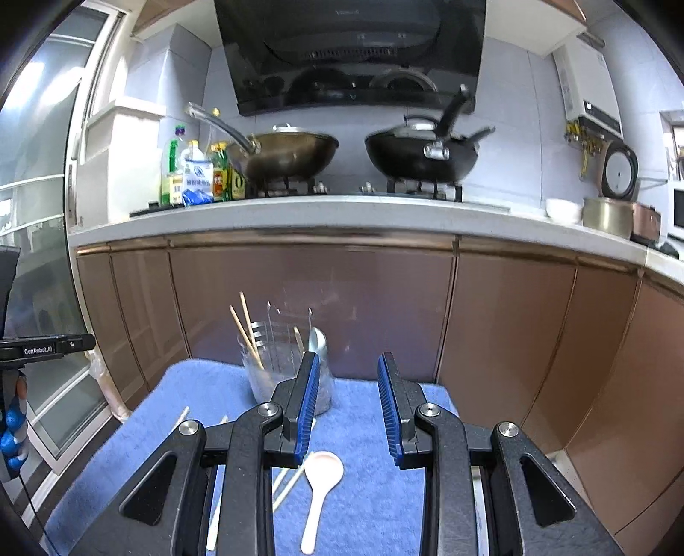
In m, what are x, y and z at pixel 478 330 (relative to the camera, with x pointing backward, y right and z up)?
(-0.455, 0.248, -0.074)

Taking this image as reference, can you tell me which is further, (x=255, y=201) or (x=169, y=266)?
(x=169, y=266)

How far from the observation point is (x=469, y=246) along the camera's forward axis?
0.403 meters

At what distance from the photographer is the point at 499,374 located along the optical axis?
0.486m

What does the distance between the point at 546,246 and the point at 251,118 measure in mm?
1089

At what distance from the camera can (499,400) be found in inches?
20.10

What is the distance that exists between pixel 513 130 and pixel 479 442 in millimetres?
1164

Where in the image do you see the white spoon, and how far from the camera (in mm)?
[318,487], 271 mm

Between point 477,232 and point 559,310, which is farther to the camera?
point 559,310

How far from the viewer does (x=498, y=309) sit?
1.431 feet

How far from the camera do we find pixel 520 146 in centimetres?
77.6

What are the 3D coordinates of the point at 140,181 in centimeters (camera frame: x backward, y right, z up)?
(-53.5, -60.0, 31.8)

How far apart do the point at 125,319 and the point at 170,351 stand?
190mm

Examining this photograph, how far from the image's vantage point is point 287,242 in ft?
1.409

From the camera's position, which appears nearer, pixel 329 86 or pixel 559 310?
pixel 559 310

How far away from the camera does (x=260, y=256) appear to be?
0.444 meters

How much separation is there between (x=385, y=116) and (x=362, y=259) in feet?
2.361

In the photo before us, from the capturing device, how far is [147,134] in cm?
51.5
